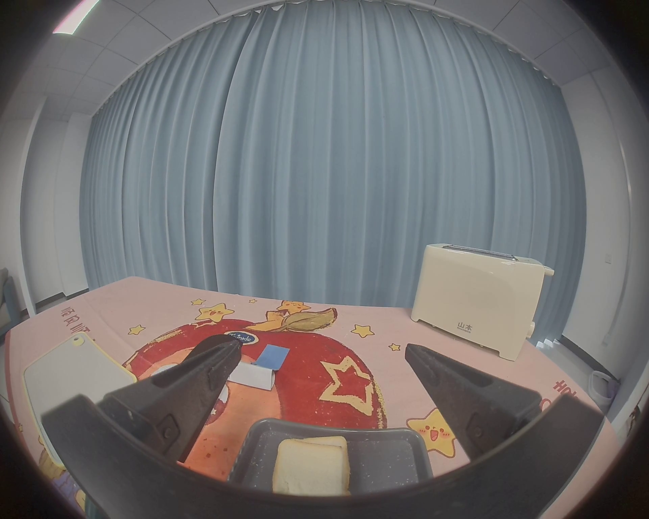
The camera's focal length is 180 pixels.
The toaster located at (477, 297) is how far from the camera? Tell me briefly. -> Maybe 8.9 inches.
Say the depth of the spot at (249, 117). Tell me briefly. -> Depth: 30.2 inches.
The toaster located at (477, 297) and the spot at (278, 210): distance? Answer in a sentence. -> It's about 34.2 inches.
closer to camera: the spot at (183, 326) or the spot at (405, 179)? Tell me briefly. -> The spot at (183, 326), it seems.
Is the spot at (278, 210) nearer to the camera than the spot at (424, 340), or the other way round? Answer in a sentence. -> The spot at (424, 340) is in front.
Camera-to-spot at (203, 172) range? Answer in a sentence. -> The camera is 32.4 inches from the spot at (203, 172).
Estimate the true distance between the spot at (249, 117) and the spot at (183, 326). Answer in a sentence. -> The distance is about 41.9 inches.
